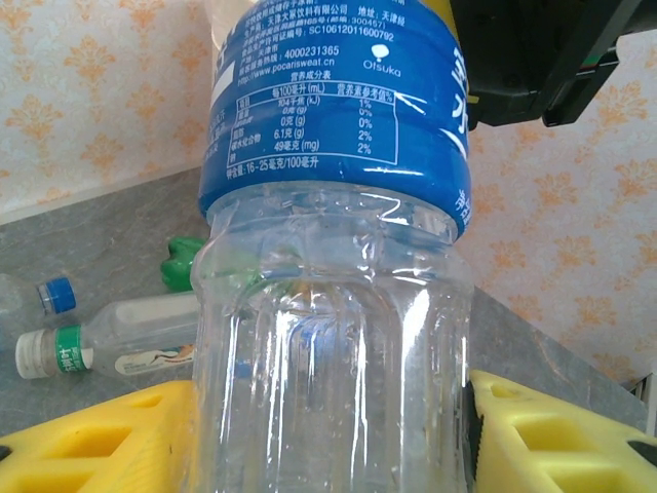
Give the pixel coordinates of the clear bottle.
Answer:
(329, 370)

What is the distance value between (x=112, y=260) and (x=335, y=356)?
47.0cm

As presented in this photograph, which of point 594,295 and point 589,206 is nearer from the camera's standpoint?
point 589,206

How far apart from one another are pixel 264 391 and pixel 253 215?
3.3 centimetres

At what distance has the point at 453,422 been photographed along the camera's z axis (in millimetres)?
78

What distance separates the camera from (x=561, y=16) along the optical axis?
109 millimetres

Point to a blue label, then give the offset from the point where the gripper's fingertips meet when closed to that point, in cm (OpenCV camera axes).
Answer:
(339, 134), offset (0.2, -5.6, -1.8)

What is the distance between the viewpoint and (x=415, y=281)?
0.252 feet

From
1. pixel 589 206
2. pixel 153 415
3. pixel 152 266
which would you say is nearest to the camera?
pixel 153 415

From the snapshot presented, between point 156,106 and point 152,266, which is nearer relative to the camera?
point 152,266

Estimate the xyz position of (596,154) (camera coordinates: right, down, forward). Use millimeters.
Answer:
(345, -117, 505)

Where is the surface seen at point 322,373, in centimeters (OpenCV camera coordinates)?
(0.0, 2.3, 7.3)

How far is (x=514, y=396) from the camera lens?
0.253 feet

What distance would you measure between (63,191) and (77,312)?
0.735 ft

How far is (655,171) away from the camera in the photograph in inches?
18.66

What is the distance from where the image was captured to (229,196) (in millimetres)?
82

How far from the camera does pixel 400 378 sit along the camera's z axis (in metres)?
0.07

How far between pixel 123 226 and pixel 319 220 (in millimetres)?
509

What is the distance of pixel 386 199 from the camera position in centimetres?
7.6
